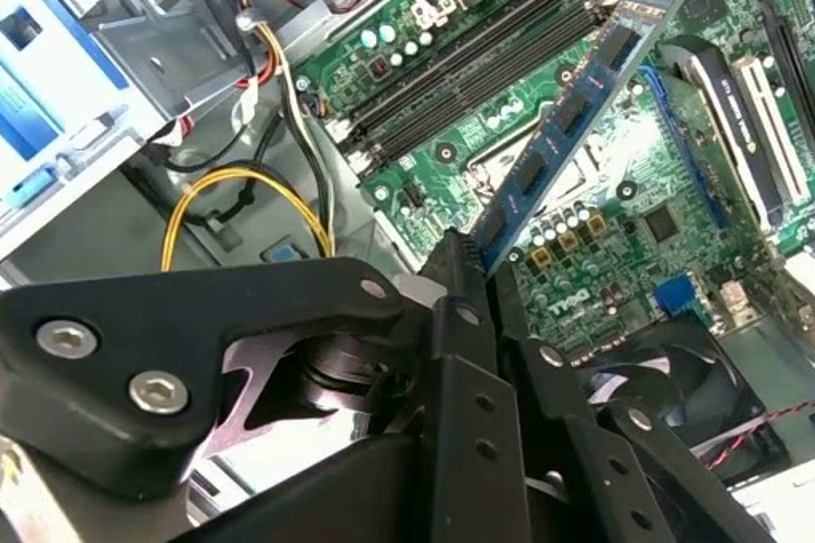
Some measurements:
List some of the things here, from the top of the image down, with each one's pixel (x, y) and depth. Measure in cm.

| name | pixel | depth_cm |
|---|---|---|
| yellow cable | [175, 223] | 31.3 |
| black cooling fan | [676, 367] | 31.7 |

